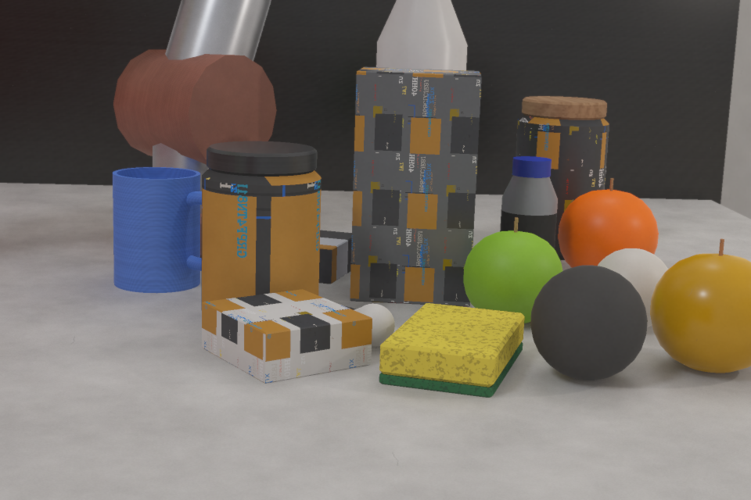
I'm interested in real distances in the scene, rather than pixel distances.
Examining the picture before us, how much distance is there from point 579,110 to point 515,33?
37.3cm

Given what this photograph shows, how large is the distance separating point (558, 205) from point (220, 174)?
36.4 centimetres

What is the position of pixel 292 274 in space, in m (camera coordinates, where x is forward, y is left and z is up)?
(0.764, 0.055, -0.016)

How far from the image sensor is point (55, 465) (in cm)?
53.7

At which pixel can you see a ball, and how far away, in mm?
[588,323], 653 mm

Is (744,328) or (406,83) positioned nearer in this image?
(744,328)

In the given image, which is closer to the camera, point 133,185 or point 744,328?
point 744,328

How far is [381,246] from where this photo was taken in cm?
84.6

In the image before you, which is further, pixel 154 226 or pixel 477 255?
pixel 154 226

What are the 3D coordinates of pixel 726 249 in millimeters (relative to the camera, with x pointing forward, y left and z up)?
(1097, -334, 0)

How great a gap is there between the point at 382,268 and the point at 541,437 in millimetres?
281

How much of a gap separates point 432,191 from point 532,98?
23.1 centimetres

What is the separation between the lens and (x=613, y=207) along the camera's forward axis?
915 mm

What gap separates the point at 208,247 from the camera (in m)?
0.77

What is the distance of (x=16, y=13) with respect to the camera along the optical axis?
1310 millimetres

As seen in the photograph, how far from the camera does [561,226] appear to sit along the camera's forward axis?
3.091ft

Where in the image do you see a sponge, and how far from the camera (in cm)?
(453, 350), 65.3 cm

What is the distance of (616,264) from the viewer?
783mm

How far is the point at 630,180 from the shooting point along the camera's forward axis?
1.39m
